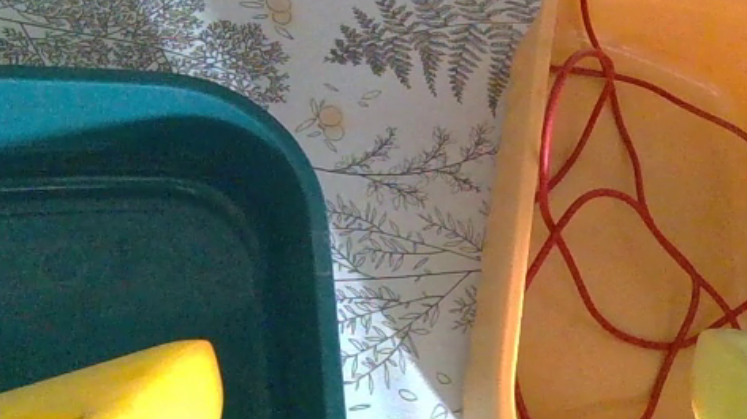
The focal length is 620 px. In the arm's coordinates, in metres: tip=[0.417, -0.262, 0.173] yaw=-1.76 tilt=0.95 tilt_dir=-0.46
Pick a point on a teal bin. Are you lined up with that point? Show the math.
Teal bin: at (124, 220)
Where the gripper would land if lowered vertically: (345, 399)
Offset right in the image ≈ -0.072 m
Offset up in the image ≈ 0.062 m
Image right, in the arm's axes = (cos(yaw), sin(yaw)) = (cos(-1.76), sin(-1.76)) = (-0.188, -0.982)
Image up, in the arm's axes = (-sin(yaw), cos(yaw)) = (0.982, -0.188)
Move = offset right × image right + offset up × image up = -0.072 × (-0.188, -0.982) + 0.062 × (0.982, -0.188) = (0.074, 0.059) m
Goal = tip + move = (0.417, -0.262) + (0.074, 0.059) = (0.491, -0.203) m
Distance to move = √(0.074² + 0.059²) = 0.095 m
Lined up (within 0.02 m)? 0.095 ≥ 0.02, so no
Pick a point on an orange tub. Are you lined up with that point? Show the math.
Orange tub: at (692, 78)
Where the gripper would land if lowered vertically: (345, 399)
Offset right in the image ≈ 0.189 m
Offset up in the image ≈ 0.165 m
Image right, in the arm's axes = (cos(yaw), sin(yaw)) = (cos(-1.76), sin(-1.76)) = (-0.188, -0.982)
Image up, in the arm's axes = (-sin(yaw), cos(yaw)) = (0.982, -0.188)
Move = offset right × image right + offset up × image up = 0.189 × (-0.188, -0.982) + 0.165 × (0.982, -0.188) = (0.126, -0.217) m
Goal = tip + move = (0.417, -0.262) + (0.126, -0.217) = (0.543, -0.479) m
Distance to move = √(0.126² + (-0.217)²) = 0.251 m
Lined up (within 0.02 m)? 0.251 ≥ 0.02, so no
